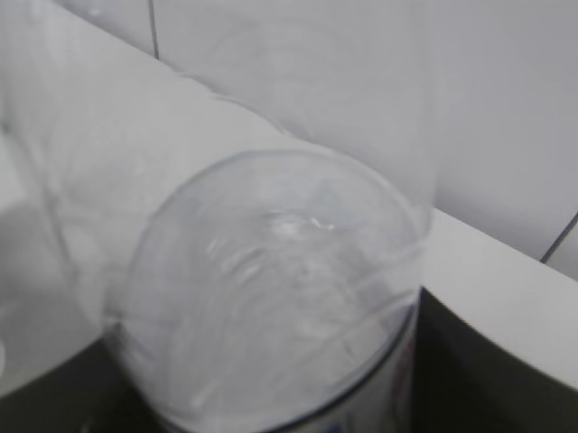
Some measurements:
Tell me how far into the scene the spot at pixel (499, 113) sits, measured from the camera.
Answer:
~29.9 centimeters
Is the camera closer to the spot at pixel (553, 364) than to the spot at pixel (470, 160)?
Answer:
yes
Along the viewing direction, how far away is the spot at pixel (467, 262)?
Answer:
~31.9 centimeters
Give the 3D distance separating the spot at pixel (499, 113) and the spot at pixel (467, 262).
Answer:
~10.6 centimeters
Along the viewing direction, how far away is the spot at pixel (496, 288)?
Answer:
~30.4 centimeters
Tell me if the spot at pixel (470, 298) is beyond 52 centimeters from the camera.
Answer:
no
